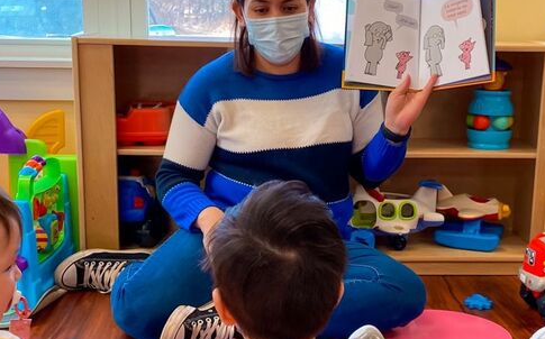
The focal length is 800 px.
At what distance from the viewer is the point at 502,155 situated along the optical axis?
224 cm

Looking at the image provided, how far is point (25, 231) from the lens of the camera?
1928 mm

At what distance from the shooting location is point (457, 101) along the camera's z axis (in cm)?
252

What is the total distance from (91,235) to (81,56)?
1.63 ft

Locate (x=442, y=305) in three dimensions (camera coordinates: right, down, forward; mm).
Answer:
(434, 350, 2013)

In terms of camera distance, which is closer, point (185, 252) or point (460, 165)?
point (185, 252)

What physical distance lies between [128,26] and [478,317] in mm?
1379

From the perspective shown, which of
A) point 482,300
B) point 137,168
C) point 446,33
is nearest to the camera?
point 446,33

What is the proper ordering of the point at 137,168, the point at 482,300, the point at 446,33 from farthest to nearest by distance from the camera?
1. the point at 137,168
2. the point at 482,300
3. the point at 446,33

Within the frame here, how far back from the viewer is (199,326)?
1.67m

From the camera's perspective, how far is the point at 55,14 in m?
2.54

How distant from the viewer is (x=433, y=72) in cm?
168

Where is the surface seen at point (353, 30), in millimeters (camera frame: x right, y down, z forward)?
(173, -297, 1706)

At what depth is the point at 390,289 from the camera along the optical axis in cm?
171

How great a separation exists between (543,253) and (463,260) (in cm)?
43

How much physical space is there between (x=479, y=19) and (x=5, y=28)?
1564 mm

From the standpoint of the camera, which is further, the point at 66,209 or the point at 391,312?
the point at 66,209

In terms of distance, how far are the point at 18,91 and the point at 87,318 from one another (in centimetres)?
87

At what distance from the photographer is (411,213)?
89.0 inches

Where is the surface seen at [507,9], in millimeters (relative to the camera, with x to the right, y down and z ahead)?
(724, -494, 2440)

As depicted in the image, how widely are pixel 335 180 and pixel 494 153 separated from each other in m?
0.64

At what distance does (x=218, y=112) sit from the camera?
1823 millimetres
